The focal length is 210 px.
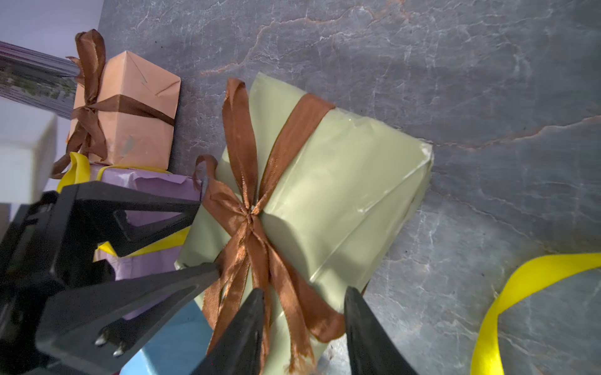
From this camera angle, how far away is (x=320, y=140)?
0.113m

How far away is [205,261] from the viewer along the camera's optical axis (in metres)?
0.159

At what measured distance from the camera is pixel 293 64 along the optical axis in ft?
0.701

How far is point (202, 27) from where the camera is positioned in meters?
0.286

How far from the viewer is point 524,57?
0.132 meters

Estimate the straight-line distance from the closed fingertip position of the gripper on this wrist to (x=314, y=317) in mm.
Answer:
21

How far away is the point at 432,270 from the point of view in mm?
148

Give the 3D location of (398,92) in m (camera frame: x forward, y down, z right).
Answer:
(0.165, -0.066, 0.076)

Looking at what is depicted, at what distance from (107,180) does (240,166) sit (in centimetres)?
18.5

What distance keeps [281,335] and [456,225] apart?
0.131 m

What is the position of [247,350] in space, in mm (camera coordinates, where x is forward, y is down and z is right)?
(71, 53, -18)

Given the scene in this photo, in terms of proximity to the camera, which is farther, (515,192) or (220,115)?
(220,115)

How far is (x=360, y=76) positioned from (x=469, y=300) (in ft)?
0.570

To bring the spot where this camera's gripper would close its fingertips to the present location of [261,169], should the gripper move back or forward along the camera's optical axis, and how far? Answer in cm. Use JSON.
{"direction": "forward", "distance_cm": 3.5}

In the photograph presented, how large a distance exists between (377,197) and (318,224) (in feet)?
0.107

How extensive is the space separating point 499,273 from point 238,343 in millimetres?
158

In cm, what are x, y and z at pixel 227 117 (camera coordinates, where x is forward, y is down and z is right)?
(12.9, -3.7, -4.6)

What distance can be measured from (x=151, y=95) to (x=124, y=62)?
3.8 cm

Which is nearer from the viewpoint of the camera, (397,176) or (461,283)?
(397,176)

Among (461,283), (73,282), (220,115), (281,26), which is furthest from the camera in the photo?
(220,115)

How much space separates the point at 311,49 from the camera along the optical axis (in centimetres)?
20.5

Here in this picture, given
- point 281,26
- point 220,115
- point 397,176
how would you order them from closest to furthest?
point 397,176, point 281,26, point 220,115

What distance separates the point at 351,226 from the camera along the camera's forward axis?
10.4 cm

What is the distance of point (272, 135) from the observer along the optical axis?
12.7 cm

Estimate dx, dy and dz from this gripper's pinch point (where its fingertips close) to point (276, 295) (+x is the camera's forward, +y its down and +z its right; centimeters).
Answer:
(2.5, 1.0, -1.5)

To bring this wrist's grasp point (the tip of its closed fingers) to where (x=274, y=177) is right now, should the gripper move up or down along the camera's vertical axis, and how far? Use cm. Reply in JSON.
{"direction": "up", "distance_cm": 5.3}

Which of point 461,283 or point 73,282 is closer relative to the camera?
point 73,282
